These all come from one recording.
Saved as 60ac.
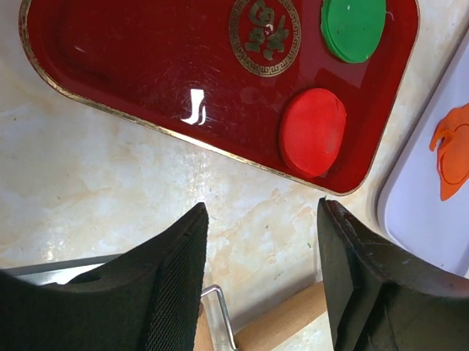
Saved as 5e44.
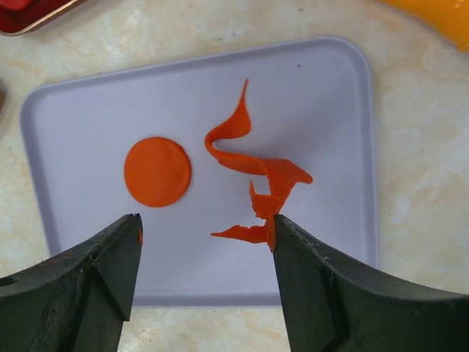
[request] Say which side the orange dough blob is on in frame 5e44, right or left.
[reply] Left
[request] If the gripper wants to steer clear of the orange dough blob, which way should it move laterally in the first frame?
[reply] Left
